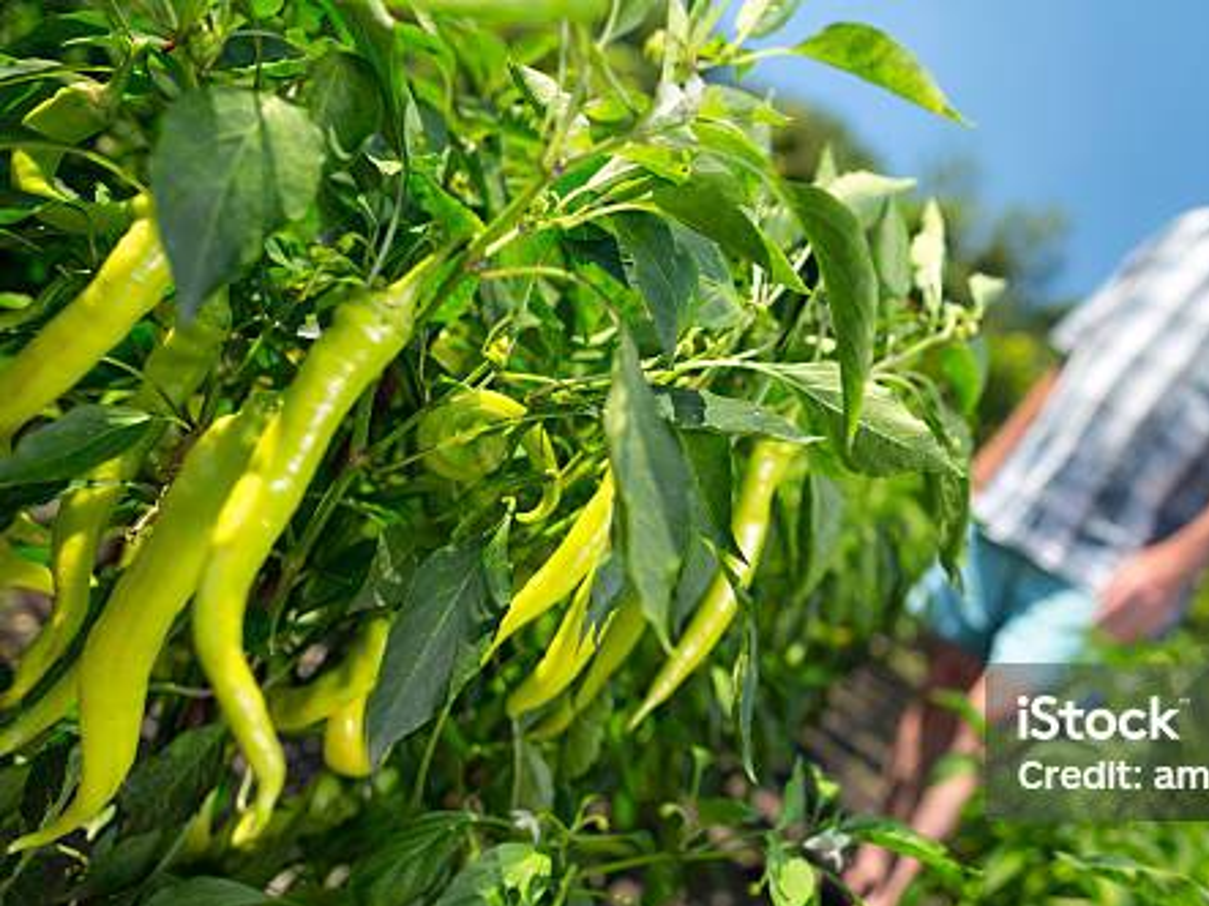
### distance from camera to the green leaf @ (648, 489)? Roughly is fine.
Approx. 72 cm.

